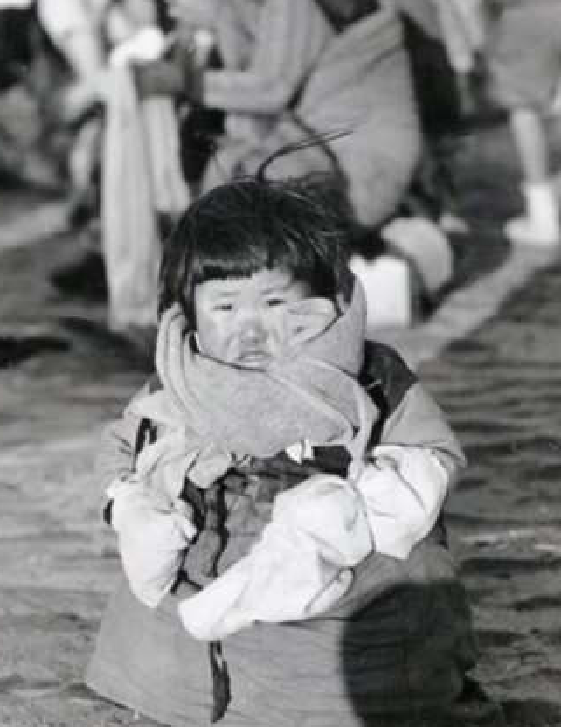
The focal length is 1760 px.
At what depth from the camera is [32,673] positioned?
3597mm

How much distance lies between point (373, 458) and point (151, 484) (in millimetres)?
392

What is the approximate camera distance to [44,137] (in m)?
10.3

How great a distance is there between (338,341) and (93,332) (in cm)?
363

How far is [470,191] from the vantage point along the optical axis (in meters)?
9.59

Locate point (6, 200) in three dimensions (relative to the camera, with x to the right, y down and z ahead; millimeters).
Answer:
(-1521, -904, 9854)

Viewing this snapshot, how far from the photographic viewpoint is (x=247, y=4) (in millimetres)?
6539

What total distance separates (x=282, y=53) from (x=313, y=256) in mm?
3547

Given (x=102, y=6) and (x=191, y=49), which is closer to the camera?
(x=191, y=49)

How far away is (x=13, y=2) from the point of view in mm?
10153

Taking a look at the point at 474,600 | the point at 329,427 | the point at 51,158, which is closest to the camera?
the point at 329,427

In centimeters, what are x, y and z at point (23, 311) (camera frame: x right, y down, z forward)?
(-102, -20, 702)

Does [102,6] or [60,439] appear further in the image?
[102,6]

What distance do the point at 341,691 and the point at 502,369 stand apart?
113 inches

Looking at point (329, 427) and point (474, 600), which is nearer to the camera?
point (329, 427)

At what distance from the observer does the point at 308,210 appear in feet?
10.1

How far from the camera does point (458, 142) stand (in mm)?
8867

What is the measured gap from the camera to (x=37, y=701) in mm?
3453

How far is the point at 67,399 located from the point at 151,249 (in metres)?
0.87

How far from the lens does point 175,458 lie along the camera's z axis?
308 cm

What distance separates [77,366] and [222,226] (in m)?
3.20

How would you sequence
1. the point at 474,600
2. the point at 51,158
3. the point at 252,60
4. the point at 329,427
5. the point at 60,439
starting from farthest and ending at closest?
the point at 51,158 → the point at 252,60 → the point at 60,439 → the point at 474,600 → the point at 329,427

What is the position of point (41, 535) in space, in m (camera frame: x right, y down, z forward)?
(-0.61, 0.44, 4.47)
